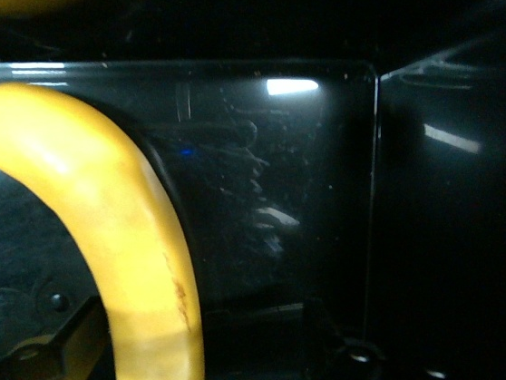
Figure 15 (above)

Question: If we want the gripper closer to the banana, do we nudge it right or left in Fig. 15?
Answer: Left.

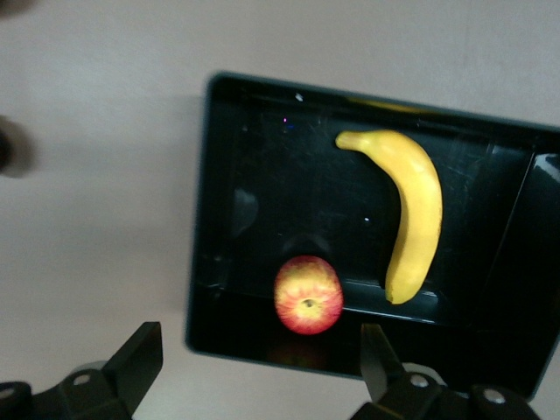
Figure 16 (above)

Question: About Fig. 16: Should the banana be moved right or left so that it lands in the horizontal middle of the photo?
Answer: Left.

